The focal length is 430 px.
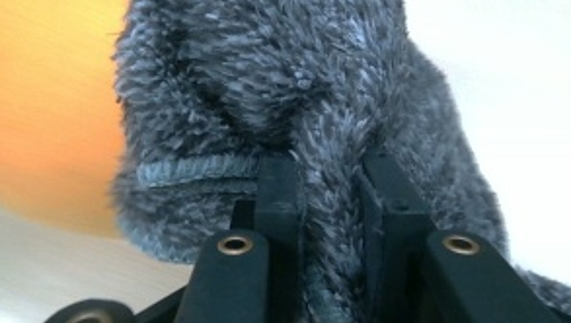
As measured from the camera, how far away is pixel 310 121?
0.294ft

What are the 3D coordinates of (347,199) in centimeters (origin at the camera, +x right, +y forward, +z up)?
(1.3, 8.7, -0.8)

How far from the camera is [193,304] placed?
0.057m

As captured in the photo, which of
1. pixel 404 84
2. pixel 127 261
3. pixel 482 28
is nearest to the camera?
pixel 404 84

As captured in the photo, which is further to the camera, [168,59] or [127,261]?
[127,261]

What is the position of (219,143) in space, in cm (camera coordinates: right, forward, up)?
(-1.4, 9.2, 0.4)

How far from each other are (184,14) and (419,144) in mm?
66

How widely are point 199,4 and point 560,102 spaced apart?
0.218 m

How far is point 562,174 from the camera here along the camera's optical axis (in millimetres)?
206

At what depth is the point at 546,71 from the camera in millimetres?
236

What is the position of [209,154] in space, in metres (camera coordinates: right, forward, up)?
(-0.016, 0.091, 0.002)

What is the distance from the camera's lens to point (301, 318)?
0.083m

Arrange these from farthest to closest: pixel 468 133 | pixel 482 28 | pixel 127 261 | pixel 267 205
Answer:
pixel 482 28, pixel 468 133, pixel 127 261, pixel 267 205

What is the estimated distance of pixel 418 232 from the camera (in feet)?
0.244

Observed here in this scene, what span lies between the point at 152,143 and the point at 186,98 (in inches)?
0.46

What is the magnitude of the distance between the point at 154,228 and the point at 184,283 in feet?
0.320

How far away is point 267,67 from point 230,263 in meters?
0.041

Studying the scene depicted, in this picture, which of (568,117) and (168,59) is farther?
(568,117)

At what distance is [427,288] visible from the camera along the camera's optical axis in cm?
7.0

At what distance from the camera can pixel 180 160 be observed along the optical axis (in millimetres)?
90

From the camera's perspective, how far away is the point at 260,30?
0.085m

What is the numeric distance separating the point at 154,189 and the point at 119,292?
0.110 m

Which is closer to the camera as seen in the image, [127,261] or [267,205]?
[267,205]
